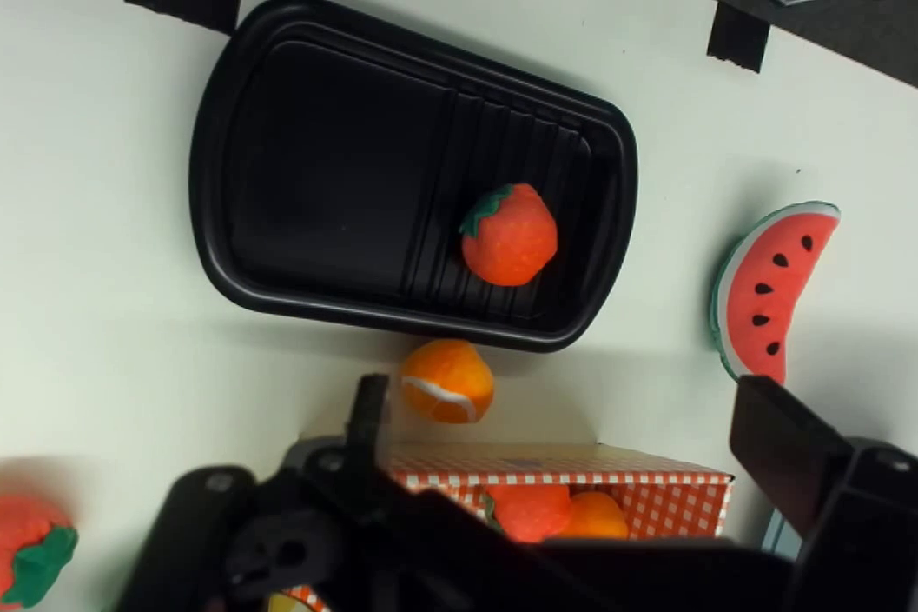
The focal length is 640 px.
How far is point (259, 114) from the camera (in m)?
0.32
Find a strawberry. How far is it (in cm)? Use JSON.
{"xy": [511, 236], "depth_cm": 34.3}
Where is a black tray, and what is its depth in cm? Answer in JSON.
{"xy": [330, 192], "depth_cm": 34.4}
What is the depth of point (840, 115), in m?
0.48
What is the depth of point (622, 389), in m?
0.46
